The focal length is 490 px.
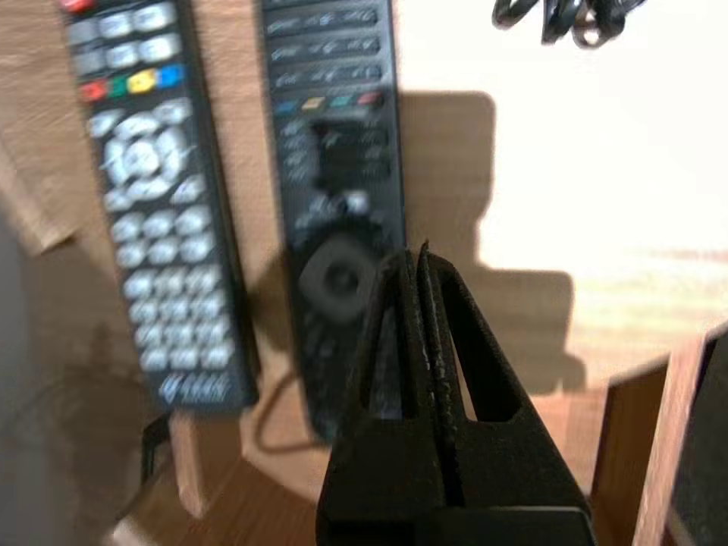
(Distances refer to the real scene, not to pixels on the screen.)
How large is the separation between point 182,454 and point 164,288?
0.140m

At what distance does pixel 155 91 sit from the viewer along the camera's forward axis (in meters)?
0.185

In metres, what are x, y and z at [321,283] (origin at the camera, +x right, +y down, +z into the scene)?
(-0.017, 0.004, 0.189)

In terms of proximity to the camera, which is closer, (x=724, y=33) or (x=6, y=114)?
(x=724, y=33)

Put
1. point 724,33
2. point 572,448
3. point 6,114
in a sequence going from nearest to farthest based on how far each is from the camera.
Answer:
point 724,33 < point 6,114 < point 572,448

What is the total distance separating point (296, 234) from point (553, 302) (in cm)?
10.3

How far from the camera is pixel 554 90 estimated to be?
0.173 metres

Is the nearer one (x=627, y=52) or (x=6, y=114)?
(x=627, y=52)

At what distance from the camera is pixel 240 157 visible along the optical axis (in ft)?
0.660

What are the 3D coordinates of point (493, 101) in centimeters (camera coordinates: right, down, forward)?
(4.7, -6.2, 17.8)

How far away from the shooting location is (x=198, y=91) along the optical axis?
0.185 m

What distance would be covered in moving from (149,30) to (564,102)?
15.5 centimetres

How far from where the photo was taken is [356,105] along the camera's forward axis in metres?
0.171

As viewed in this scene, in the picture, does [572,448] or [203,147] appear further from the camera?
[572,448]

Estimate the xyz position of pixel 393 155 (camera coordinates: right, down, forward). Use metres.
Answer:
(0.010, -0.042, 0.173)

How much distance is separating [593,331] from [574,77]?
9.5 centimetres

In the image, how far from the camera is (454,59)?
0.178 m

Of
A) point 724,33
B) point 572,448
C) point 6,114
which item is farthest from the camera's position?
point 572,448

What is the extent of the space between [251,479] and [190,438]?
79mm

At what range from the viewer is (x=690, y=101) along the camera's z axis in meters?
0.165

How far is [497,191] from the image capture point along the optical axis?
7.31 inches

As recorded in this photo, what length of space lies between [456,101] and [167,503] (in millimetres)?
276

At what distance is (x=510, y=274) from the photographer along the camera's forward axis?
0.632 feet
